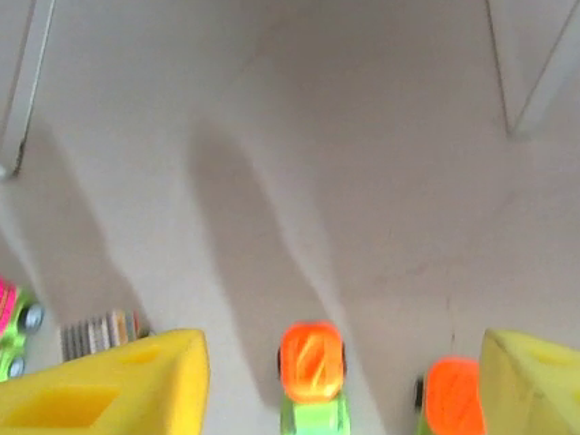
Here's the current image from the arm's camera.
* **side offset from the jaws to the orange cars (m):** 0.012 to the left
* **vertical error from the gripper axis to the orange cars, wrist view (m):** 0.093 down
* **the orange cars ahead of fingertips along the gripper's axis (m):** 0.085
